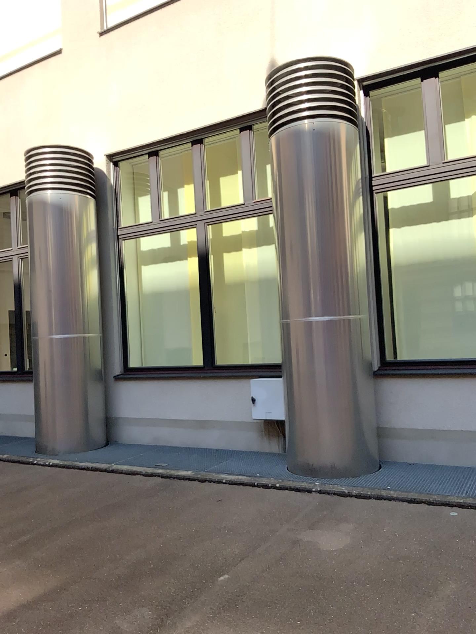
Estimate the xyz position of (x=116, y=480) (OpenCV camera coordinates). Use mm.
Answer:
(-1090, 1473, 4715)

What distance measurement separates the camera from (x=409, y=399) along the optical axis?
487cm

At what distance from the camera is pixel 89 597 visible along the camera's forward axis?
8.87 ft

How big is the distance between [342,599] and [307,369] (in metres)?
2.07

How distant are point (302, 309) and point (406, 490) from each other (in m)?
1.59

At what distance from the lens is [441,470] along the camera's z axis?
4367 mm

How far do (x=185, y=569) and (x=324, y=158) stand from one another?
3.29 m

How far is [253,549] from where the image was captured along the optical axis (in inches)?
123

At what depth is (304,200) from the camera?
4414 millimetres

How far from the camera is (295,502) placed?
386cm

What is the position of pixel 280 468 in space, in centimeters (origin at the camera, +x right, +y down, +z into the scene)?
(36, 134, 464)

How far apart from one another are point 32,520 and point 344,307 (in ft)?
9.63

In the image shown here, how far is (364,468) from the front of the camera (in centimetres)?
455

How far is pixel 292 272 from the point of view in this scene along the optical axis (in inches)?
174

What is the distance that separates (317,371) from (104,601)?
93.3 inches

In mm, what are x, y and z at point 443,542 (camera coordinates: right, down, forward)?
(1181, 1312, 3055)

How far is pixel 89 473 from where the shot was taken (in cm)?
498

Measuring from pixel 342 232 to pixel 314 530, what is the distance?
7.83 feet
